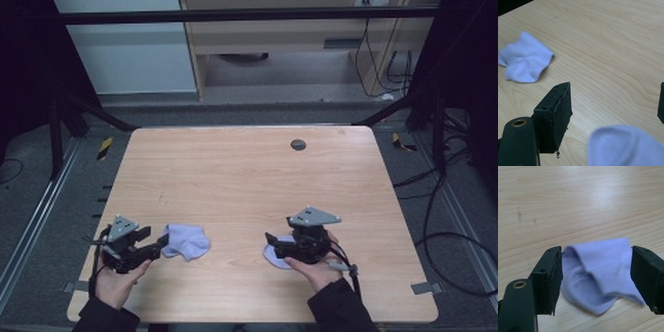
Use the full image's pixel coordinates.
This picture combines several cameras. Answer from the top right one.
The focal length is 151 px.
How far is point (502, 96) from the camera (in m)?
0.233
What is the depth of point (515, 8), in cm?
46.9
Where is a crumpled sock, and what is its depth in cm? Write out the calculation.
Location: (525, 62)
Edge pixels: (507, 79), (538, 40)
Size in pixels = sqrt((538 - 507)**2 + (79 - 40)**2) = 50 px
True size ~ 8.9 cm
Distance = focal length * true size / size in pixels = 151 * 8.9 / 50 = 26.9 cm
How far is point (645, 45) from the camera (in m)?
0.280
